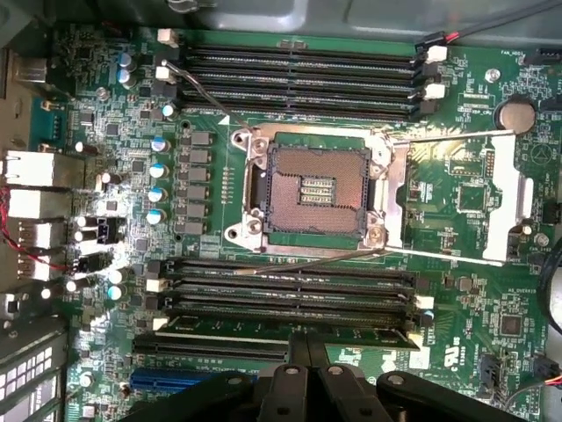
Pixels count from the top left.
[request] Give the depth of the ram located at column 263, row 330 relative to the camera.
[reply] 7.4 inches.
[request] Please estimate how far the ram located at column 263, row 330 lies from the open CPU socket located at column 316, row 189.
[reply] 3.3 inches.
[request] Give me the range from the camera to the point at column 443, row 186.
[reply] 8.0 inches.
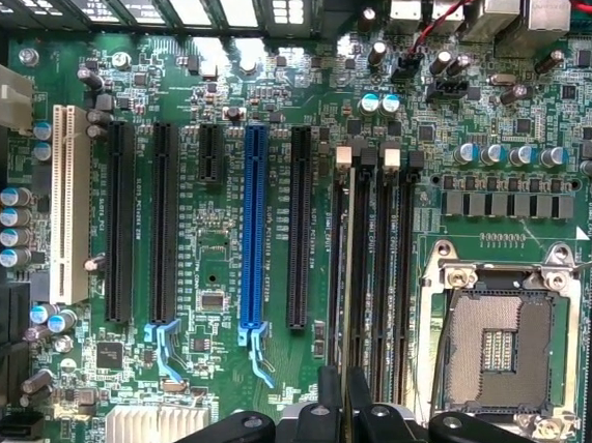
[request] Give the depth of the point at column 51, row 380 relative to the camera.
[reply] 7.6 inches.
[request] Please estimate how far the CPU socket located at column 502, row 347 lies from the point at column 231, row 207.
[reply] 5.7 inches.
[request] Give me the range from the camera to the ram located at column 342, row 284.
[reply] 7.5 inches.
